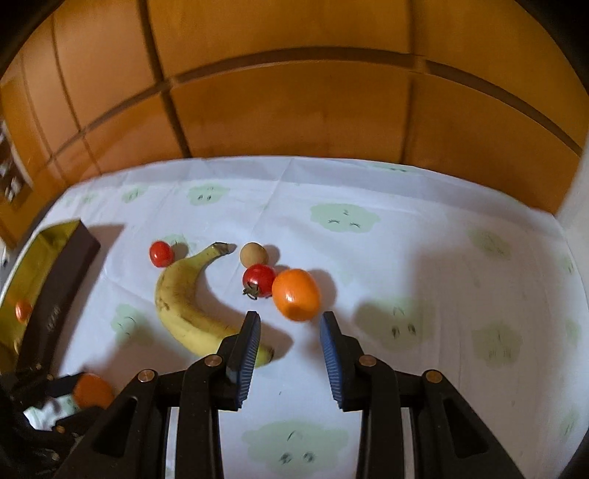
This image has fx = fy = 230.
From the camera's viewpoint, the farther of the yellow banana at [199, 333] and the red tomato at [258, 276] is the red tomato.
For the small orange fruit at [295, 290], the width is 3.2 centimeters.
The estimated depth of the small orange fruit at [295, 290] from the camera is 15.5 centimeters.
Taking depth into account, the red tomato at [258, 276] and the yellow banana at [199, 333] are 6.2 centimeters apart.
